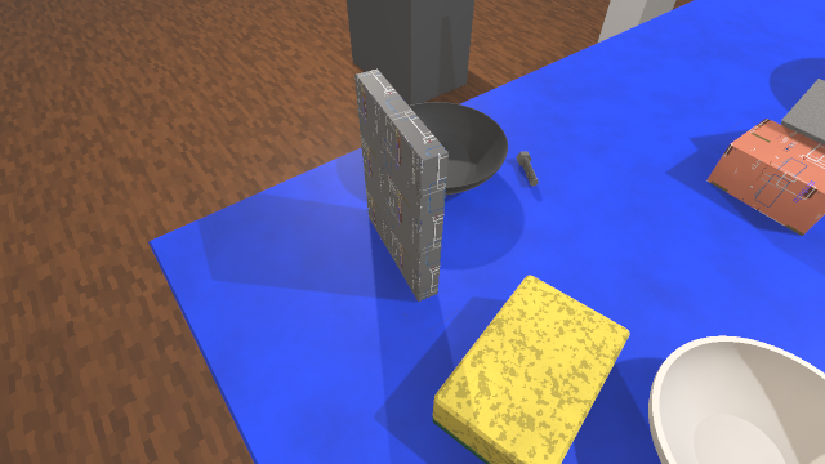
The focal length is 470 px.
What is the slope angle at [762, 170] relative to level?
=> about 89°
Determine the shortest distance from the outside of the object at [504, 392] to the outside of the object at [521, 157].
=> about 12.7 cm
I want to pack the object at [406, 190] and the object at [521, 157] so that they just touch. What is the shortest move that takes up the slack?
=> about 13.2 cm
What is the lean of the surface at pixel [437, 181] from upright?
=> about 0°
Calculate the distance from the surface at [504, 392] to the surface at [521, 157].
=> about 24.9 cm
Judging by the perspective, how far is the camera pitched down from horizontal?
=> about 49°
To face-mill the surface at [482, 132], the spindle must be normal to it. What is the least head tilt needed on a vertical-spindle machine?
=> about 52°
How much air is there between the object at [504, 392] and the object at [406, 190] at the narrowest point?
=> about 5.2 cm
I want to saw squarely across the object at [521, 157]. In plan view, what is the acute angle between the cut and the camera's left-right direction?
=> about 7°
